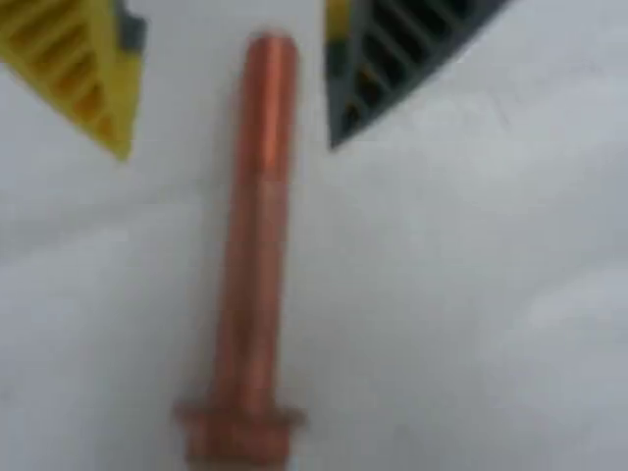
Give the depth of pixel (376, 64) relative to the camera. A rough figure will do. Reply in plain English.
From the viewpoint of this photo, pixel (376, 64) is 8 cm away.
